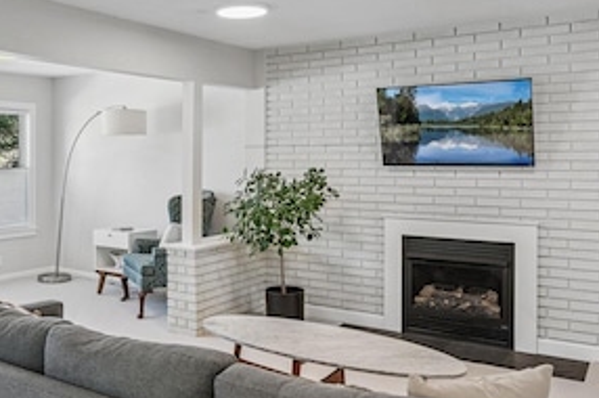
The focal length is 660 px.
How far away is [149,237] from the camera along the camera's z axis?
656 cm

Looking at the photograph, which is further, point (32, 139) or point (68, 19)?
point (32, 139)

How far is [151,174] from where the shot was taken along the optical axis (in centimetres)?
692

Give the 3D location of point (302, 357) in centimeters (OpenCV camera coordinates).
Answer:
(0, 79, 341)

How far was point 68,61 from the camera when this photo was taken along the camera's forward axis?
3945 millimetres

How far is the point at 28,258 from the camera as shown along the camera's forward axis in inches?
287

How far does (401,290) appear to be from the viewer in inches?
216

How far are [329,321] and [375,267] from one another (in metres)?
0.62

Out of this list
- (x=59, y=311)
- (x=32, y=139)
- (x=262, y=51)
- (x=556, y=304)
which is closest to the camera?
(x=59, y=311)

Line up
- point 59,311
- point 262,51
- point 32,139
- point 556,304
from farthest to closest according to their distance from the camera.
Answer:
point 32,139, point 262,51, point 556,304, point 59,311

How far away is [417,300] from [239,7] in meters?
2.72

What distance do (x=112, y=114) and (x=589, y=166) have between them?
4.14m

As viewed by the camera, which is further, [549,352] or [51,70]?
[51,70]

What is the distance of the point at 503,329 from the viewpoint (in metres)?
5.15

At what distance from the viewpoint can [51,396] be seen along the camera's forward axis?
6.99 ft

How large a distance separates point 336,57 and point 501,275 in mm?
2156

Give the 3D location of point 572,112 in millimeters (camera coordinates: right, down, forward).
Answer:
(1866, -621, 4924)

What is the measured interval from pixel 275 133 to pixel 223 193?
798 millimetres

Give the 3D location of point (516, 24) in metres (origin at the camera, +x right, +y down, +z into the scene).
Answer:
(1.53, -1.27, 4.98)

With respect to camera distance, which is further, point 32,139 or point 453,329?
point 32,139

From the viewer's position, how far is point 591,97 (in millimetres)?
4863

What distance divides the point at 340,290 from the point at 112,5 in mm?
3074

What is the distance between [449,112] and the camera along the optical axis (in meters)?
5.19
